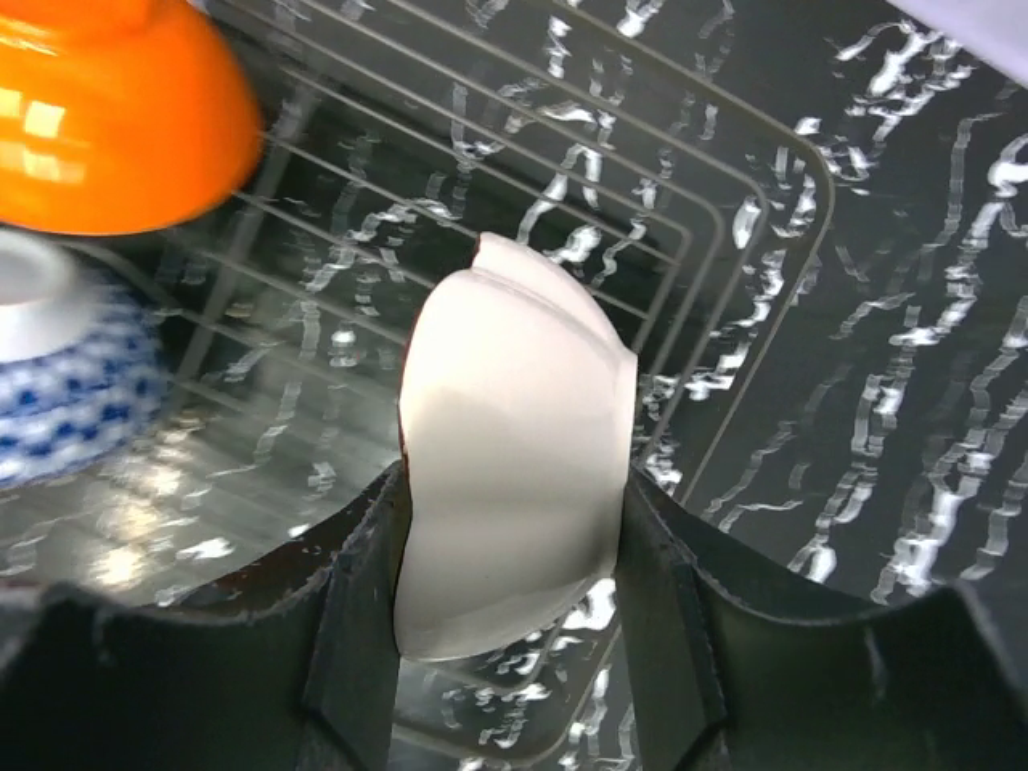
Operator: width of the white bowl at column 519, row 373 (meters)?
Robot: 0.043
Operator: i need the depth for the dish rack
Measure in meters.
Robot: 0.314
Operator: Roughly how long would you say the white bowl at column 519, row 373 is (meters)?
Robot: 0.082
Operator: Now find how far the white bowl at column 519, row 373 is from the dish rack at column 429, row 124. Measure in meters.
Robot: 0.237
